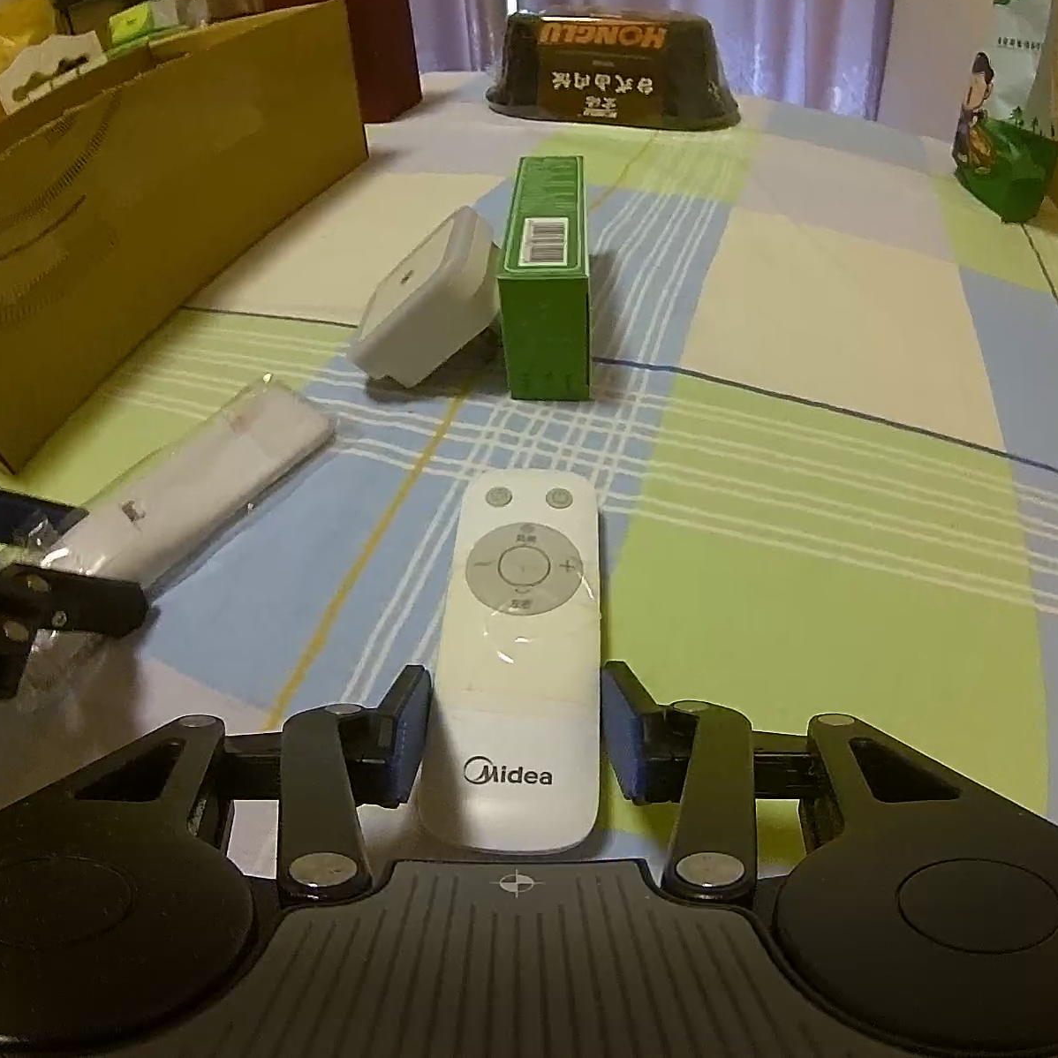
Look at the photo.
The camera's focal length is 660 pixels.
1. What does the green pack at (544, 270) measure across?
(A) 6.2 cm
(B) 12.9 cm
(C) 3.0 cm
C
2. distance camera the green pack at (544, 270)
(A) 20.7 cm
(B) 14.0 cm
A
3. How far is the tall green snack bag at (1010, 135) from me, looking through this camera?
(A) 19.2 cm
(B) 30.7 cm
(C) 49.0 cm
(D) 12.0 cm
B
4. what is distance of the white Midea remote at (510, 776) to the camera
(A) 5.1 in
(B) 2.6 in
A
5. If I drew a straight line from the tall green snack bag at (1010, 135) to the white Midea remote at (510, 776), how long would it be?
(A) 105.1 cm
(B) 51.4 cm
B
